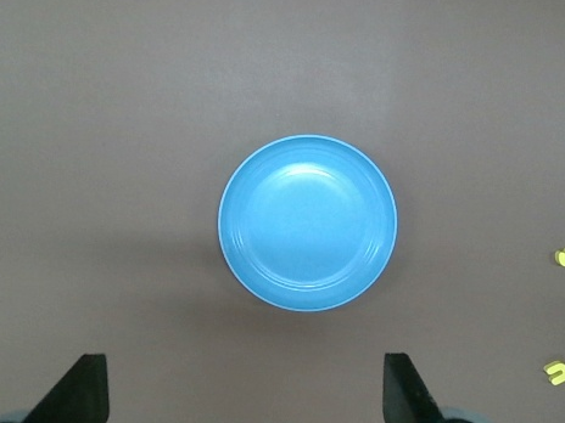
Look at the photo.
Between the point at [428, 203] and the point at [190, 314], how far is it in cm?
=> 30.5
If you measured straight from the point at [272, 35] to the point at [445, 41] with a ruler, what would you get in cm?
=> 19.6
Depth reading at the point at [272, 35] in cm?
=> 52.0
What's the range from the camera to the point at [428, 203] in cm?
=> 55.0
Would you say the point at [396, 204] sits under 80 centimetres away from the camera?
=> yes
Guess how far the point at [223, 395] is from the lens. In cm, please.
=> 56.9
